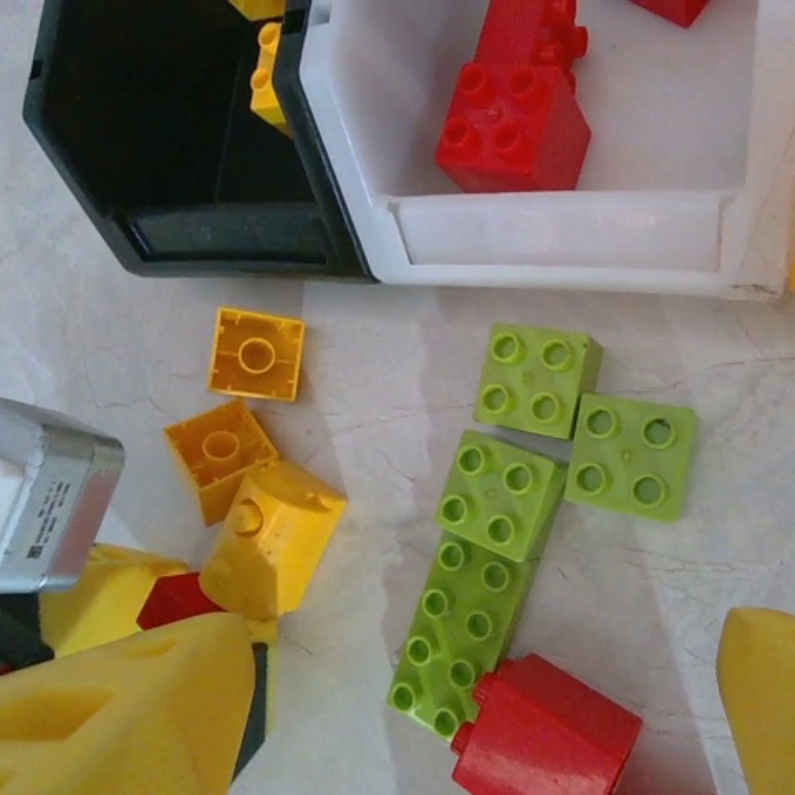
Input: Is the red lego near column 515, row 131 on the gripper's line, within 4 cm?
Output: No.
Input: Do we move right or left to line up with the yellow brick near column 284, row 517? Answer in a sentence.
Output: To line up with the yellow brick near column 284, row 517, the gripper must shift left.
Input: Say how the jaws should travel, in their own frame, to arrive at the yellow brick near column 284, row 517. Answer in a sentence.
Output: In the end effector's own frame, reaching the yellow brick near column 284, row 517 takes a move of 6.6 cm left, 6.0 cm down and 11.1 cm forward.
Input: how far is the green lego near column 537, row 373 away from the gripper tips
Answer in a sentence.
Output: The gap from the gripper tips to the green lego near column 537, row 373 is around 11.2 cm.
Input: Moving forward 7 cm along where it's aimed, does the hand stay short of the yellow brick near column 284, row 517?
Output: Yes.
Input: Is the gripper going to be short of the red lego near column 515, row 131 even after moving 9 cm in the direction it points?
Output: Yes.
